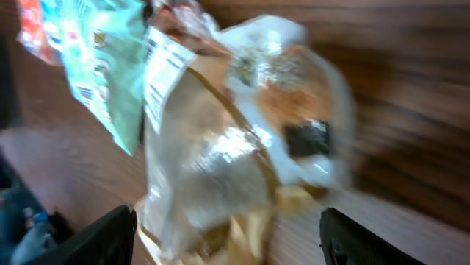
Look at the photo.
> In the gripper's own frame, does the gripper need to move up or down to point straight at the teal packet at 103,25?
Up.
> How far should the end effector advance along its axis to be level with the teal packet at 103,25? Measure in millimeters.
85 mm.
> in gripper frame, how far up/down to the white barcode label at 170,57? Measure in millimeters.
56 mm up.
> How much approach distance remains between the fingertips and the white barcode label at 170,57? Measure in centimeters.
4.5 cm.
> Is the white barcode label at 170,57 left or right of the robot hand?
Left.
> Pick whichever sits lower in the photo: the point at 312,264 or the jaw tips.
The point at 312,264.
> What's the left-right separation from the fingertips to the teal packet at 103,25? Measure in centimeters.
7.9 cm left.
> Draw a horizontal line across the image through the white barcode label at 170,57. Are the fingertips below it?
Yes.
